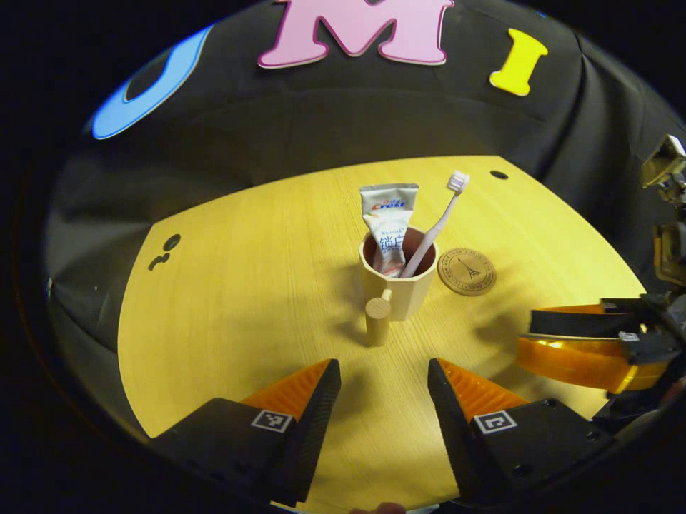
Is the point at [287, 233] less than 70 centimetres out from the lens? Return a boolean. True
Between the point at [449, 116] and the point at [453, 275], what's the distance? 43 centimetres.
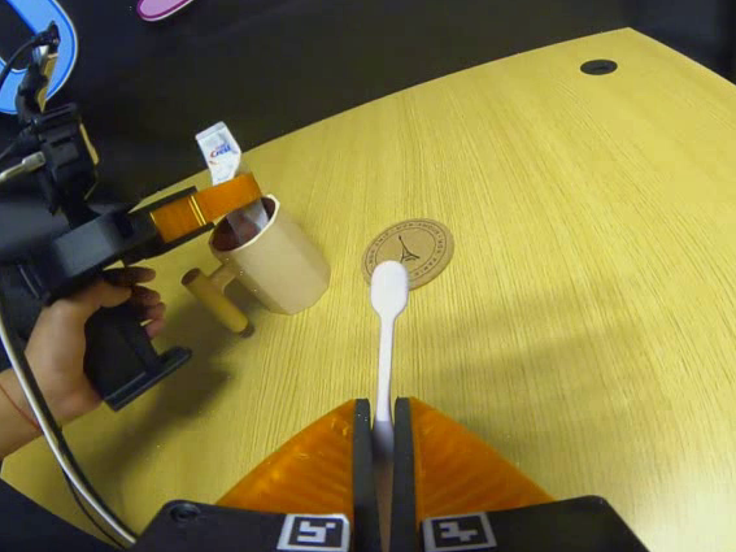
Is the point at [430, 103] less than 100 centimetres out from the lens? Return a boolean. True
Between the point at [396, 4] and the point at [118, 77], what's the distance? 46 centimetres.
